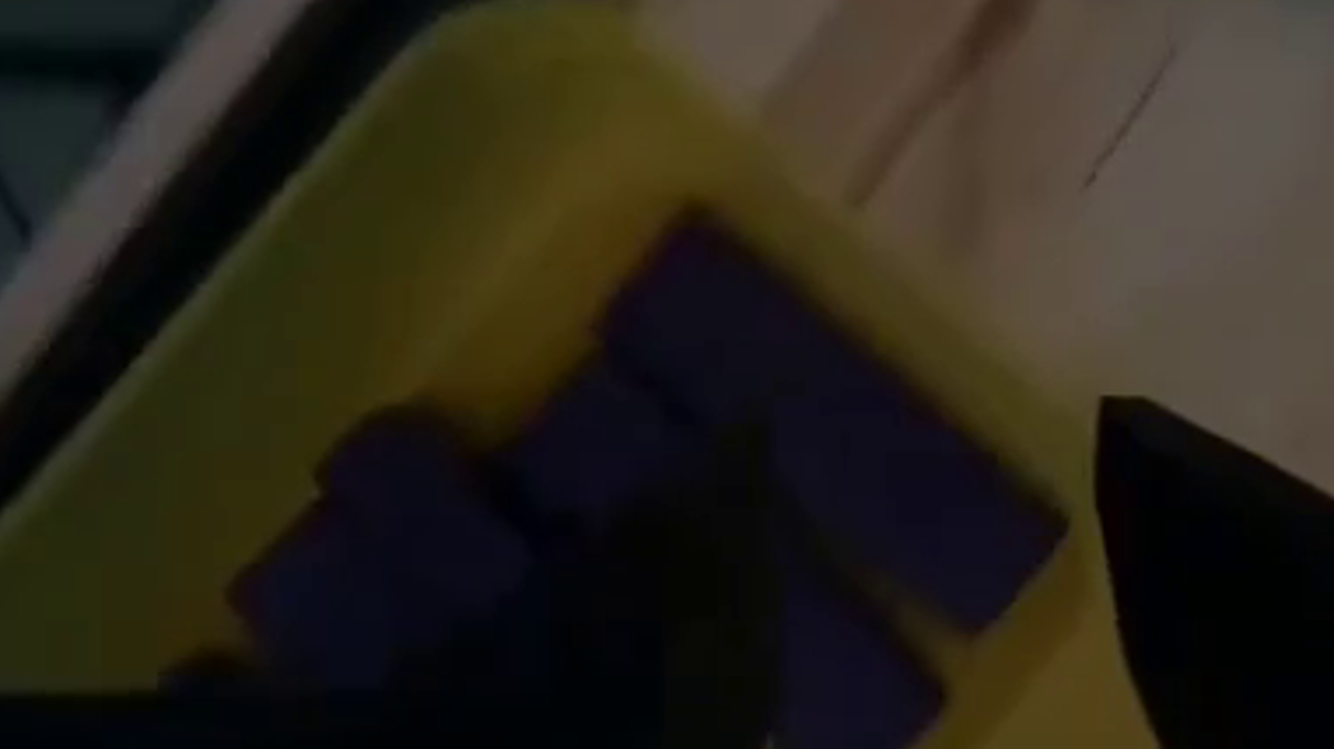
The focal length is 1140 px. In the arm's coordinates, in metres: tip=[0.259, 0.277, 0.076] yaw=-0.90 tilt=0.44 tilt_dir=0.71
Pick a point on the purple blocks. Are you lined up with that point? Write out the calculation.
Purple blocks: pixel (828, 463)
Spot straight below the gripper: (919, 419)
Error right in the image ~ -0.012 m
Error up in the image ~ -0.006 m
Image right, in the arm's axes = (cos(yaw), sin(yaw)) = (cos(-0.90), sin(-0.90)) = (0.622, -0.783)
Image up, in the arm's axes = (-sin(yaw), cos(yaw)) = (0.783, 0.622)
Move = error right * image right + error up * image up = -0.012 * (0.622, -0.783) + (-0.006) * (0.783, 0.622) = (-0.012, 0.006) m
New position = tip + move = (0.259, 0.277) + (-0.012, 0.006) = (0.247, 0.283) m
Distance to move = sqrt((-0.012)**2 + 0.006**2) = 0.013 m
Lined up (within 0.02 m)? 0.013 < 0.02, so yes
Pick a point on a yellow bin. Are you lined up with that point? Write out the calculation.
Yellow bin: pixel (341, 278)
Spot straight below the gripper: (919, 419)
Error right in the image ~ -0.086 m
Error up in the image ~ 0.021 m
Image right, in the arm's axes = (cos(yaw), sin(yaw)) = (cos(-0.90), sin(-0.90)) = (0.622, -0.783)
Image up, in the arm's axes = (-sin(yaw), cos(yaw)) = (0.783, 0.622)
Move = error right * image right + error up * image up = -0.086 * (0.622, -0.783) + 0.021 * (0.783, 0.622) = (-0.037, 0.080) m
New position = tip + move = (0.259, 0.277) + (-0.037, 0.080) = (0.222, 0.357) m
Distance to move = sqrt((-0.037)**2 + 0.080**2) = 0.088 m
Lined up (within 0.02 m)? 0.088 >= 0.02, so no
